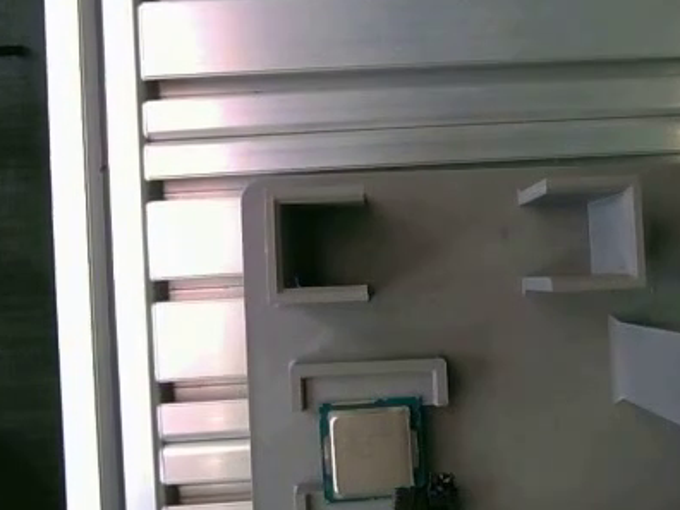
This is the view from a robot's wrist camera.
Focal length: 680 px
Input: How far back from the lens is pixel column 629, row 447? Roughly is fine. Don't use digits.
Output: Twenty-six centimetres
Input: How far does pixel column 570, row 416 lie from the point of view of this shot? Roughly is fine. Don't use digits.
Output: Twenty-six centimetres
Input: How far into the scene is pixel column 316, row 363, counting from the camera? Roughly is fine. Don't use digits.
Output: Twenty-six centimetres
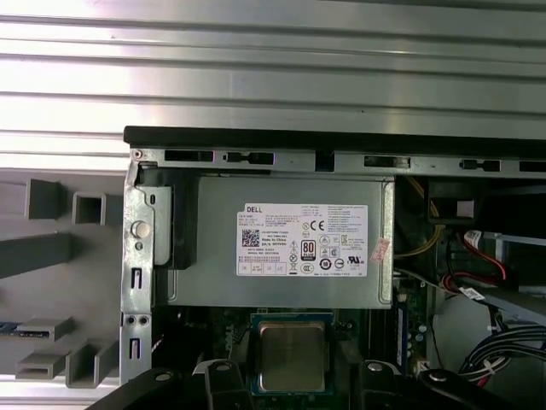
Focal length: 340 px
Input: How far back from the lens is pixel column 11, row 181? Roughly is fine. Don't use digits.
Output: Thirty-one centimetres
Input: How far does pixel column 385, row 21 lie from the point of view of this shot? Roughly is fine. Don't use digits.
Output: Thirty-six centimetres
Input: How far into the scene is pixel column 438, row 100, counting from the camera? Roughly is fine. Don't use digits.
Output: Thirty-six centimetres
